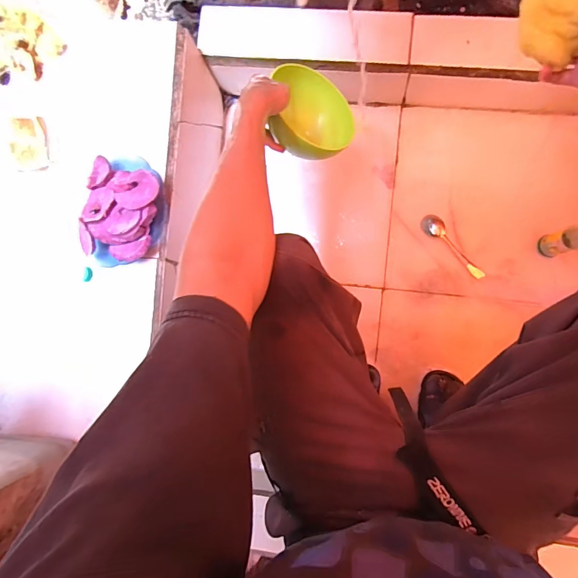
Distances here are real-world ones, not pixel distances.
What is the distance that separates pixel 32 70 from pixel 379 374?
815mm

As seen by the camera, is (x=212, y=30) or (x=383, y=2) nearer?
(x=212, y=30)

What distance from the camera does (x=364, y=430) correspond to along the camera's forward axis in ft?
1.380

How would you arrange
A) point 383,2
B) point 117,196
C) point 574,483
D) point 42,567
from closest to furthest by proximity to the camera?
point 42,567 → point 574,483 → point 117,196 → point 383,2

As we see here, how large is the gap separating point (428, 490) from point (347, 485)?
9.3cm

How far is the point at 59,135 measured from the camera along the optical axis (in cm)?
68.9

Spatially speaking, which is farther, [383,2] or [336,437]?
[383,2]

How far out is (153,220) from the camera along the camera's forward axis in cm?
62.2

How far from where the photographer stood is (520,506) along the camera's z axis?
14.35 inches

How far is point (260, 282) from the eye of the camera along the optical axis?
0.331m

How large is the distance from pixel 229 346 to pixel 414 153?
2.189 feet

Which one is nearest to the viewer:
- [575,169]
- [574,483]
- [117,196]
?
[574,483]

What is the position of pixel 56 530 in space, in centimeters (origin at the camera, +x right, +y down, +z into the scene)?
(-10.7, 11.3, 18.6)

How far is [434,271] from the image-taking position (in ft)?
2.427

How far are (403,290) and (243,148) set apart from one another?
0.477 m

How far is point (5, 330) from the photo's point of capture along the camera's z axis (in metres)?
0.685

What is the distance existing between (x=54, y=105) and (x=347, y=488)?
75.7 centimetres

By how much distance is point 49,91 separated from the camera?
0.689m

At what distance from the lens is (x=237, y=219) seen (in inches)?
13.52

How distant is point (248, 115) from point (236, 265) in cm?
21.4

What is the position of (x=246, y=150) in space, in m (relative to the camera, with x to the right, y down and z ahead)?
(-0.041, -0.143, 0.399)

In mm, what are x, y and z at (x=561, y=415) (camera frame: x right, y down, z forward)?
(261, 121, 332)

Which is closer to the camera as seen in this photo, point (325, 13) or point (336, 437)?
point (336, 437)
